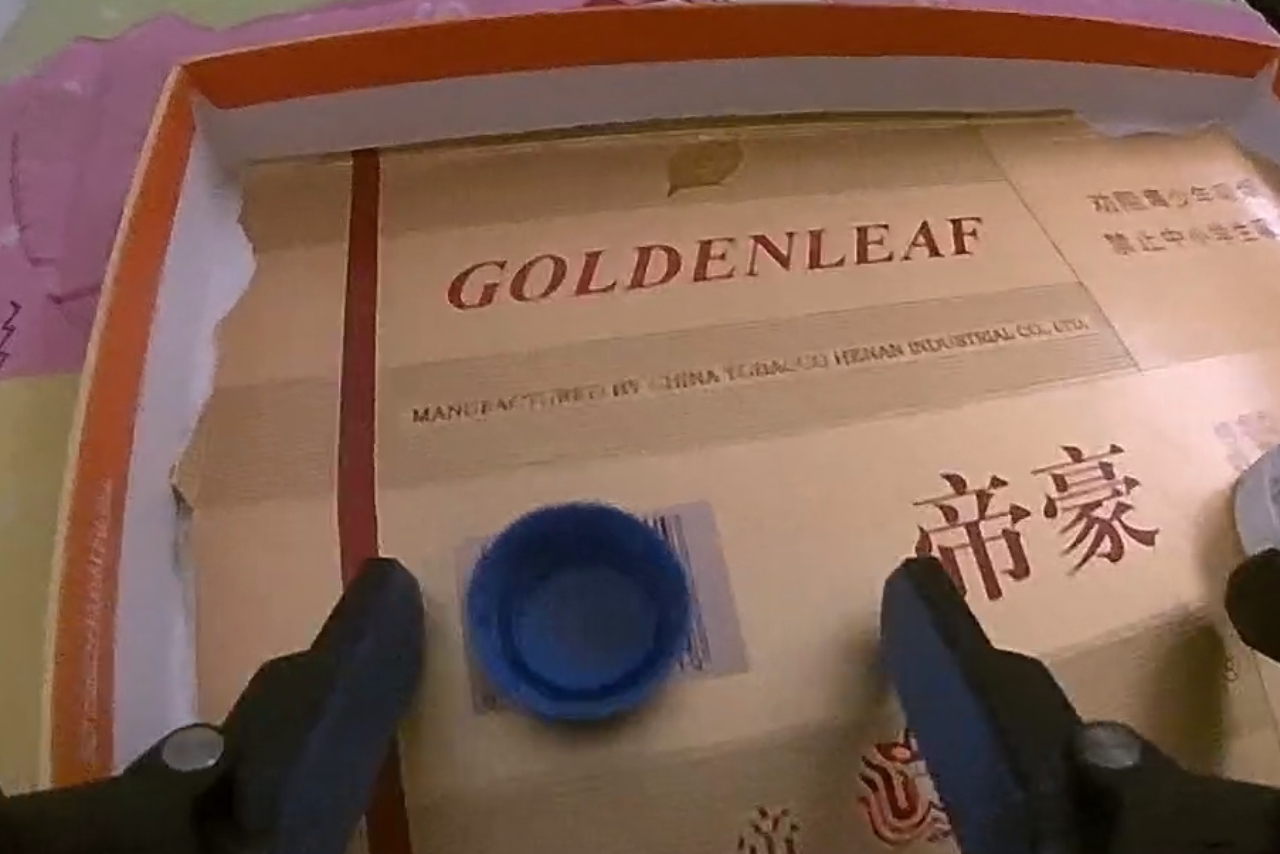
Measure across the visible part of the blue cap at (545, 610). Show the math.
Actual span: about 3.0 cm
Edge pixels: (465, 610), (691, 610)
Span in pixels = 691 - 465 = 226 px
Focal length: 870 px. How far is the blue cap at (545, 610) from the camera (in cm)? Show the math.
Distance from the camera = focal length * actual span / span in pixels = 870 * 3.0 / 226 = 11.5 cm
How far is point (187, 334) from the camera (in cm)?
14.4
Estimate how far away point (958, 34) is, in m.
0.190
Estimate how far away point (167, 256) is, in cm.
14.1
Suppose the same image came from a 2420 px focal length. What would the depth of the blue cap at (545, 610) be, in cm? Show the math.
Distance from the camera = focal length * actual span / span in pixels = 2420 * 3.0 / 226 = 32.1 cm
